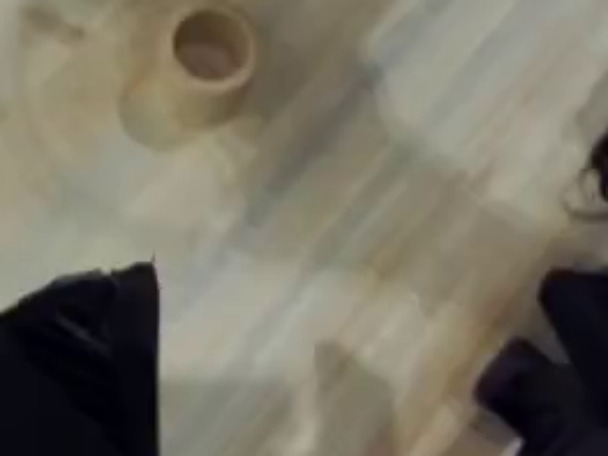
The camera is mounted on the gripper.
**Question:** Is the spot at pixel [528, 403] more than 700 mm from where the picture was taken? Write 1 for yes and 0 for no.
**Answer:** 0

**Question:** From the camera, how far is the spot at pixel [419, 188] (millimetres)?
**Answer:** The spot at pixel [419, 188] sits about 543 mm away.

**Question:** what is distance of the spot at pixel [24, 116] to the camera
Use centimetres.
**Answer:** The camera is 49.1 cm from the spot at pixel [24, 116].

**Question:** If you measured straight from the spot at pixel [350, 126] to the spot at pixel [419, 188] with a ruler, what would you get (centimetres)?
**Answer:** Looks like 5.8 cm.

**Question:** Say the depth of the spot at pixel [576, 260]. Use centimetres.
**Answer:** Close to 55.5 cm.

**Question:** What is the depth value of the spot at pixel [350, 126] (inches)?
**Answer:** The camera is 21.3 in from the spot at pixel [350, 126].

